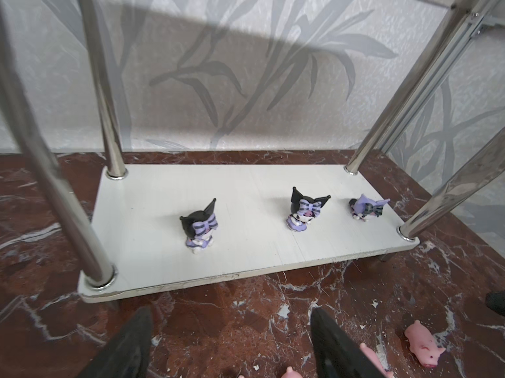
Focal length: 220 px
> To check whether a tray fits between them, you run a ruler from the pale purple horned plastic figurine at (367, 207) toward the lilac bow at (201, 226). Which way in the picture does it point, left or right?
left
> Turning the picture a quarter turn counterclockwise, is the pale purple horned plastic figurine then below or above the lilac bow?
above
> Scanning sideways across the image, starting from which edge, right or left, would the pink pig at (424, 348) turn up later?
left
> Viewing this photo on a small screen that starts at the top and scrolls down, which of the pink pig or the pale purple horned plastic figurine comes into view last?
the pink pig
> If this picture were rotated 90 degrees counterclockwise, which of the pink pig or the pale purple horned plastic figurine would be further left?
the pale purple horned plastic figurine
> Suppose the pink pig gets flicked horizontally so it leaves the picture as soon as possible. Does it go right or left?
right
